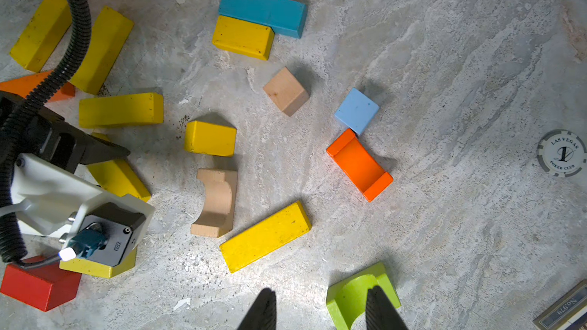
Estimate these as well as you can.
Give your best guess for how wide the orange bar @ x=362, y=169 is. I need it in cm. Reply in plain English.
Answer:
To grasp the orange bar @ x=362, y=169, the gripper must open about 2.9 cm.
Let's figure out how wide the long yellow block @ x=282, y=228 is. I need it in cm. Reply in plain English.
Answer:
The physical width of the long yellow block @ x=282, y=228 comes out to 2.9 cm.
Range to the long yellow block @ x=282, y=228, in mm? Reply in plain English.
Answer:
The long yellow block @ x=282, y=228 appears at a camera distance of 251 mm.
